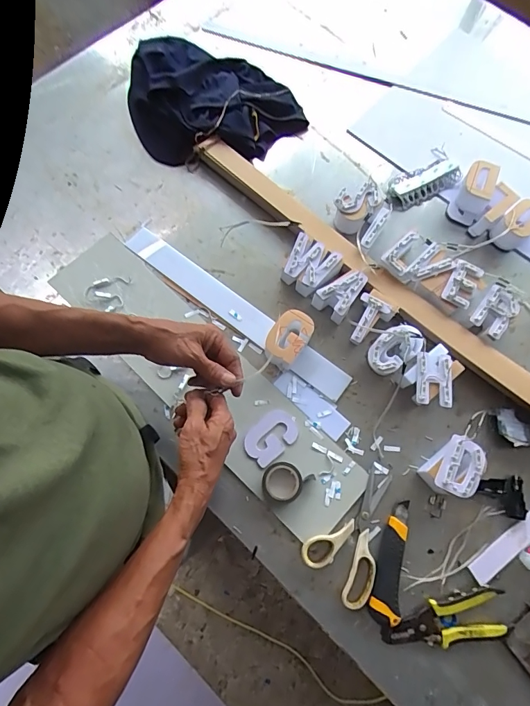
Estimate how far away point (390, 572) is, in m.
0.56
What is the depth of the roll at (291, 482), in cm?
59.5
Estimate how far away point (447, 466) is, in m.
0.58
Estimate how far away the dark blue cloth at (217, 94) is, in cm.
78.8
